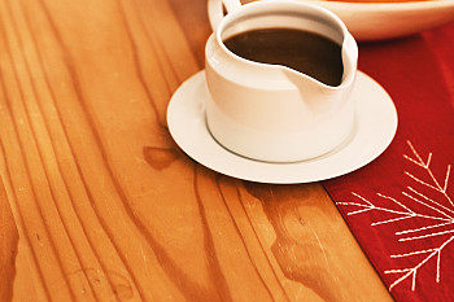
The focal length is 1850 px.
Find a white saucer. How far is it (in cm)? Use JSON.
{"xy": [283, 173], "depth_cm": 131.7}
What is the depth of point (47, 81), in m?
1.444
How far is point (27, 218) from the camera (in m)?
1.302
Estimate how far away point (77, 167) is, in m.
1.349
